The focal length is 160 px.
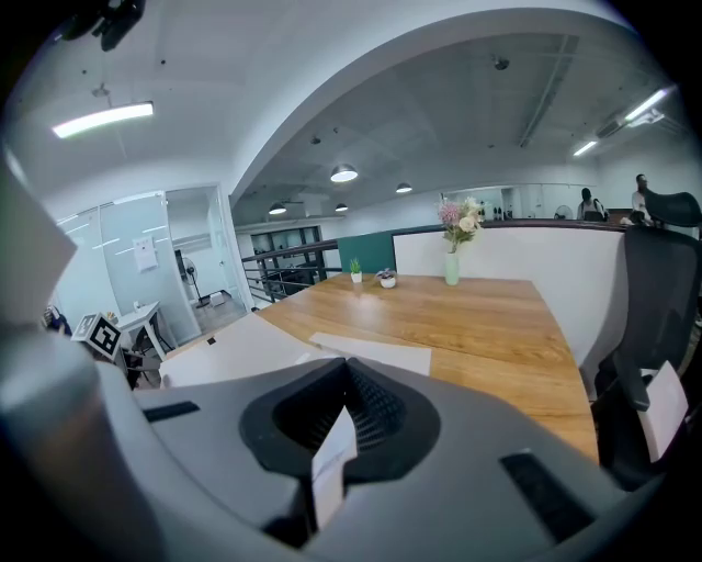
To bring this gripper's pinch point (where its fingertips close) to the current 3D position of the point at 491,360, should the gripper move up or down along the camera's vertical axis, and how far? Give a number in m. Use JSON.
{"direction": "down", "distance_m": 0.101}

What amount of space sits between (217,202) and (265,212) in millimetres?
2894

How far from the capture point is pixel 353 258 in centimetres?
102.7

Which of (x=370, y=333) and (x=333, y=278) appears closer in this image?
(x=370, y=333)

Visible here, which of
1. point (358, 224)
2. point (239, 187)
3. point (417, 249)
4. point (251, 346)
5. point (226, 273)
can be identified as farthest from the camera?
point (358, 224)

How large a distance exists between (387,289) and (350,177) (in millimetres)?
2970

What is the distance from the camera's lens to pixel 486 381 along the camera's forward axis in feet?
0.648

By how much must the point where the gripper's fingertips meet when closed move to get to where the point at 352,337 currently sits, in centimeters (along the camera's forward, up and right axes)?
(29.7, -10.0, 1.5)

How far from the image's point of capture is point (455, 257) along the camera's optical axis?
54.0cm

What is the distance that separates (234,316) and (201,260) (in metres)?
3.025

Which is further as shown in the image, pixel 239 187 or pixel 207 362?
pixel 239 187

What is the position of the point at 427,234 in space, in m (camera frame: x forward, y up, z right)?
(0.674, 0.188, 0.341)

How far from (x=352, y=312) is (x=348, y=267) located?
574 mm

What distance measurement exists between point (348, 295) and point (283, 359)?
1.243 ft

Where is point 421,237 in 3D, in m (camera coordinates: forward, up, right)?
(0.694, 0.177, 0.323)

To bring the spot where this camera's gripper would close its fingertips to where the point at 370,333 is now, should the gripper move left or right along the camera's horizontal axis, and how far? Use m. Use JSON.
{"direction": "right", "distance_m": 0.060}

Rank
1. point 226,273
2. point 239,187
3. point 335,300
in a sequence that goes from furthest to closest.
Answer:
point 226,273 → point 239,187 → point 335,300

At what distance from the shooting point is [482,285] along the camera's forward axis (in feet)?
1.690

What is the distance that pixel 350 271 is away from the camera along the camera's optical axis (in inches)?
42.20

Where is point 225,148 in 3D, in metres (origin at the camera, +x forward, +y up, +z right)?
(2.062, 2.270, -2.186)

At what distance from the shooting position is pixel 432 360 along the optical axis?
10.88 inches

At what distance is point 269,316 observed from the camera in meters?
0.606

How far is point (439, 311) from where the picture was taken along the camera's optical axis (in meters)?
0.435

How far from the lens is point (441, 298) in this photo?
19.77 inches

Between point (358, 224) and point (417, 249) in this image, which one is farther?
point (358, 224)

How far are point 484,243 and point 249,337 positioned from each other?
91.4cm

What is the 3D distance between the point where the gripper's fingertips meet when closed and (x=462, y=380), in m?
0.253
